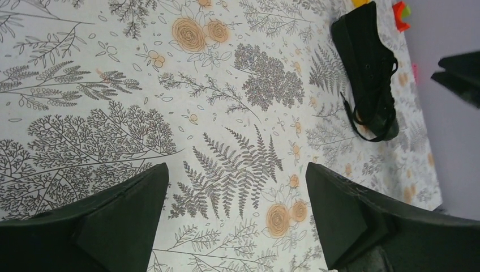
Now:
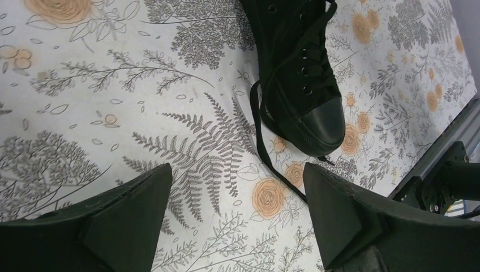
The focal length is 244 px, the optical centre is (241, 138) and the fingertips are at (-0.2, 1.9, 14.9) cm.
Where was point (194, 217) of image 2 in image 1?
[224, 212]
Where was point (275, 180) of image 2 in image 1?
[285, 208]
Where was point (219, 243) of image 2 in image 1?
[236, 242]
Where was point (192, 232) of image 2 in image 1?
[219, 223]
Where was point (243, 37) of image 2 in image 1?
[286, 97]
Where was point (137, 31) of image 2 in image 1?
[225, 69]
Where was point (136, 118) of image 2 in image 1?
[209, 123]
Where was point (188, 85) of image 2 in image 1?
[245, 115]
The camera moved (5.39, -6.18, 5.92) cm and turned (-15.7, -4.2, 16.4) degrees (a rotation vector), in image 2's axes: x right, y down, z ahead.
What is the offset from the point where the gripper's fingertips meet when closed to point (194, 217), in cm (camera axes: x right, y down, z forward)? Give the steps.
Same point in image 1: (224, 212)
Lens distortion: small
With the camera's turn undone = (224, 212) rotated by (15.7, 4.2, -16.4) degrees = (253, 143)
Shift in y = 143 − 217 = -74 px
Pixels from centre = 143 − 138 = 5 px
Depth = (focal length × move down − pixels from centre × move ahead) / shift = (244 × (-6.18) − 5 × 5.92) / (-74) = (-1507.92 − 29.6) / (-74) = -1537.52 / (-74) = 20.8 cm
Right of the camera = (x − centre x) × depth / focal length = (194 − 241) × 20.8 / 244 = -4.0 cm
Down from the camera = (y − centre y) × depth / focal length = (217 − 138) × 20.8 / 244 = 6.7 cm
From the fingertips = (right, down, depth) − fingertips = (-4.0, 6.7, 20.8) − (-0.2, 1.9, 14.9) = (-3.8, 4.8, 5.9) cm
If I closed now, would that point be between the fingertips? no
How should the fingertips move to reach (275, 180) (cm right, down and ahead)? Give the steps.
Same point in image 1: (285, 208)
Lens distortion: small
With the camera's turn undone = (285, 208) rotated by (15.7, 4.2, -16.4) degrees = (310, 123)
Shift in y = 123 − 180 = -57 px
Pixels from centre = 123 − 138 = -15 px
Depth = (focal length × move down − pixels from centre × move ahead) / shift = (244 × (-6.18) − (-15) × 5.92) / (-57) = (-1507.92 − (-88.8)) / (-57) = -1419.12 / (-57) = 24.9 cm
Right of the camera = (x − centre x) × depth / focal length = (275 − 241) × 24.9 / 244 = 3.5 cm
Down from the camera = (y − centre y) × depth / focal length = (180 − 138) × 24.9 / 244 = 4.3 cm
From the fingertips = (right, down, depth) − fingertips = (3.5, 4.3, 24.9) − (-0.2, 1.9, 14.9) = (3.7, 2.4, 10.0) cm
If I closed now, would that point be between the fingertips? no
